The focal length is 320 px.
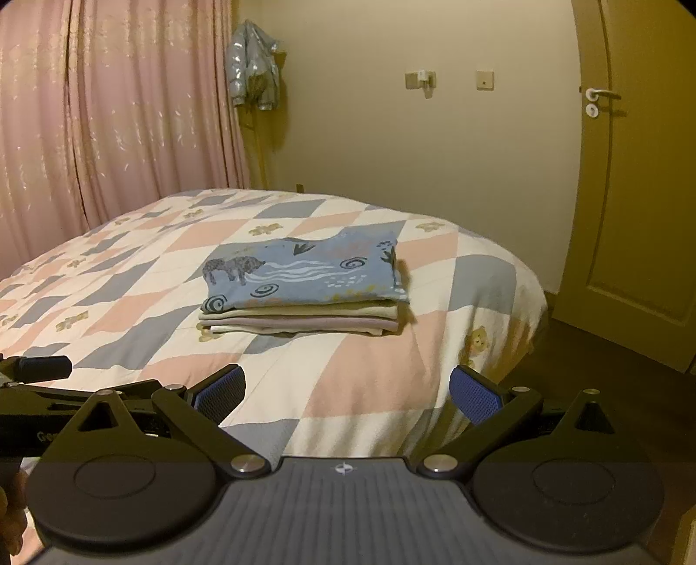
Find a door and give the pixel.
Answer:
[631, 174]

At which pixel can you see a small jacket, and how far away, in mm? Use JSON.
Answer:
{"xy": [255, 65], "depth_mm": 1527}

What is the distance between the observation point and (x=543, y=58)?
0.91m

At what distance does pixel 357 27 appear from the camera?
4.334ft

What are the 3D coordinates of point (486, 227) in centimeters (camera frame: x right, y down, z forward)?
(71.9, -29.4, 146.9)

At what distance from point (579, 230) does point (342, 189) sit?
134.8cm

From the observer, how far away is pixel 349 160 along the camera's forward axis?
5.807 feet

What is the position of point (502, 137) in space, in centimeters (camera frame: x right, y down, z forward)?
(72.6, -68.0, 121.7)

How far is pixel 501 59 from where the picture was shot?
1.03 metres

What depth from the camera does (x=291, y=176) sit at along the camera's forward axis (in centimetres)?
208.7

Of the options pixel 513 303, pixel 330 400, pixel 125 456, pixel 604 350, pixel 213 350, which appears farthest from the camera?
pixel 604 350

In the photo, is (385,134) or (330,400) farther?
(385,134)

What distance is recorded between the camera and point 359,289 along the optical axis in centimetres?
36.4

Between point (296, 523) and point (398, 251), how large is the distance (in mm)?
534

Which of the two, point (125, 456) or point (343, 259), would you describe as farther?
point (343, 259)

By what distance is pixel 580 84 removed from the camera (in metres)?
0.87

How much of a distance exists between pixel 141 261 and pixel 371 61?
1.51 metres

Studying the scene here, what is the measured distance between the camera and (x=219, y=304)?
0.38m

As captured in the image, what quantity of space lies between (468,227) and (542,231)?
0.39 m
